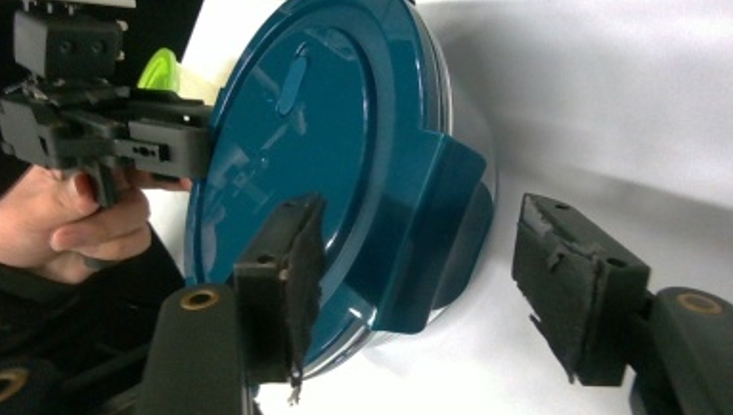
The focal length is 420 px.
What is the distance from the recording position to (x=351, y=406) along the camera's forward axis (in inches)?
7.49

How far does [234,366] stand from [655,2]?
0.159 m

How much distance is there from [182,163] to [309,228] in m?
0.144

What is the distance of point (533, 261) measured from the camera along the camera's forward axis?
90 mm

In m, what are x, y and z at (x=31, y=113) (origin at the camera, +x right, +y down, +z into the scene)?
(-0.163, -0.046, 0.206)

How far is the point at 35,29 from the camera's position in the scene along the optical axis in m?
0.220

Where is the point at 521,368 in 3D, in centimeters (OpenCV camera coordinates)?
(5.2, 5.4, 13.8)

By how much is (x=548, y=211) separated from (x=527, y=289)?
0.064 feet

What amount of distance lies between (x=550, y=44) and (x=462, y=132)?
0.047 metres

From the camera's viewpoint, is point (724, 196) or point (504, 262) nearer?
point (724, 196)

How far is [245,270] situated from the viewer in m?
0.068

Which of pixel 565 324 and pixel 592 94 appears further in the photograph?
pixel 592 94

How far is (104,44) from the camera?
0.251 metres

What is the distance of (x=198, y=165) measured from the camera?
0.204 metres

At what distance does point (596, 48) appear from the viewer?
0.141m

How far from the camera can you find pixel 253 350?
0.072 metres

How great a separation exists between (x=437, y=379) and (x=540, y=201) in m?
0.098

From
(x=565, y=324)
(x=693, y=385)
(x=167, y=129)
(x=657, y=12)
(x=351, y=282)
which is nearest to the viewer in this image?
(x=693, y=385)

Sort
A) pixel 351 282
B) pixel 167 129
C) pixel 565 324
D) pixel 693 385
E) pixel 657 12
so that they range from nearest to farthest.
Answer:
pixel 693 385 → pixel 565 324 → pixel 351 282 → pixel 657 12 → pixel 167 129

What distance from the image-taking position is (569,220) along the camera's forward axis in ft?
0.267

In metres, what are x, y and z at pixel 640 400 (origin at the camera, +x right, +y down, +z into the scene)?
(0.044, 0.031, 0.065)

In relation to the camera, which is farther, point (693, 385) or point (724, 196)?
point (724, 196)

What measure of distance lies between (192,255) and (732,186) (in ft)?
0.669
